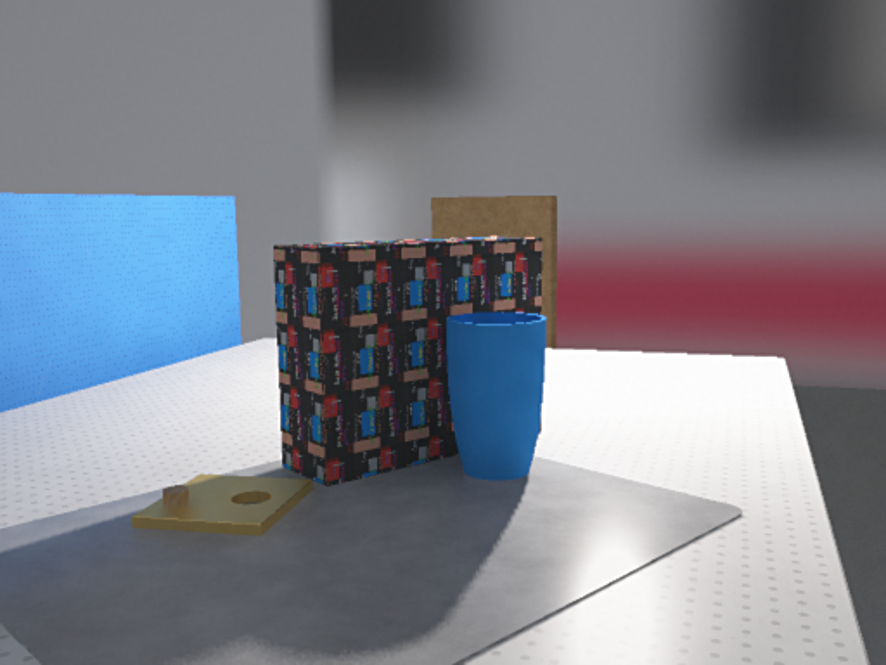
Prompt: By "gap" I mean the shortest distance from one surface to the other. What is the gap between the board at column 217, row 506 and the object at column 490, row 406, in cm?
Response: 13.0 cm

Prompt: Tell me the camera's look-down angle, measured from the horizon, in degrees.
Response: 8 degrees

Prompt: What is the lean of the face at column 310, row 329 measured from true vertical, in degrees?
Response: 0 degrees

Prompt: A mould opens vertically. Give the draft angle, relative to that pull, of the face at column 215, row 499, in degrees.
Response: 90 degrees

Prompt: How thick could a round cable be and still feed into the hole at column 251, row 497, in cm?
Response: 3.2 cm

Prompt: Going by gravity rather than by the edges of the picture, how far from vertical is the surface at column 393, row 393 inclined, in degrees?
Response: 0 degrees

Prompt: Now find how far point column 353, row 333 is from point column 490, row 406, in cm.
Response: 13.1 cm

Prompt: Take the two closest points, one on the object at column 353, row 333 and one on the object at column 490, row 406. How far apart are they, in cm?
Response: 1.7 cm

